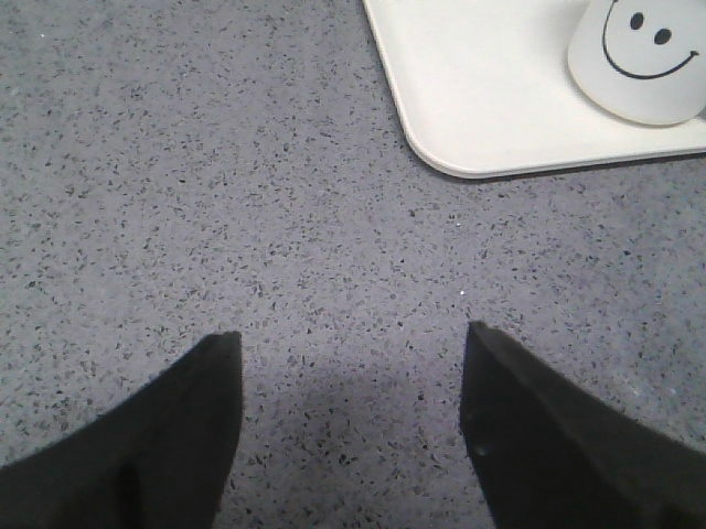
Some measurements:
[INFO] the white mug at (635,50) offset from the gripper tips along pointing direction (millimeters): 199
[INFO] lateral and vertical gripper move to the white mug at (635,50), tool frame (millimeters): right by 147; up by 66
